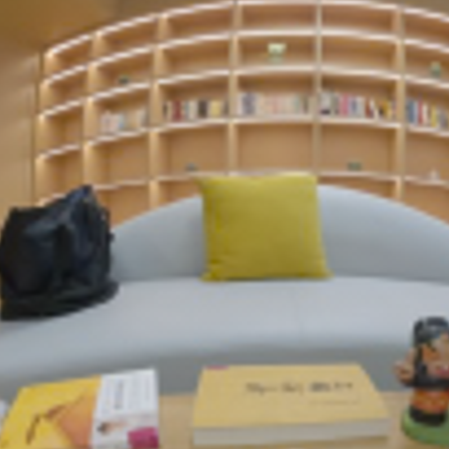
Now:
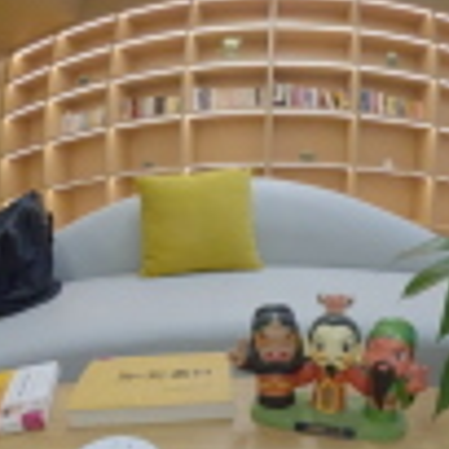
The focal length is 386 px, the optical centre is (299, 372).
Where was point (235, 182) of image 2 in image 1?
[303, 188]
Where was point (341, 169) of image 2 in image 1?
[389, 179]
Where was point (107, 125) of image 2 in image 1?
[150, 126]
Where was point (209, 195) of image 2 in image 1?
[277, 200]
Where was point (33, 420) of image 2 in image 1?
[144, 438]
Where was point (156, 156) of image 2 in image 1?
[199, 160]
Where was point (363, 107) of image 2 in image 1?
[408, 118]
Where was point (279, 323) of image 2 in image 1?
out of view
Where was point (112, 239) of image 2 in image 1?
[171, 241]
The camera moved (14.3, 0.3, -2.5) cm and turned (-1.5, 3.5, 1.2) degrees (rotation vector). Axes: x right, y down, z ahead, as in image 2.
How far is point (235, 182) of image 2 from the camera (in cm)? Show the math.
Same point in image 1: (303, 188)
Lens distortion: too large to triangulate
Depth by eye: about 116.4 cm
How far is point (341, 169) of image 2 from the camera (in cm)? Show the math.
Same point in image 1: (389, 179)
Lens distortion: too large to triangulate
Depth by eye: about 238.2 cm
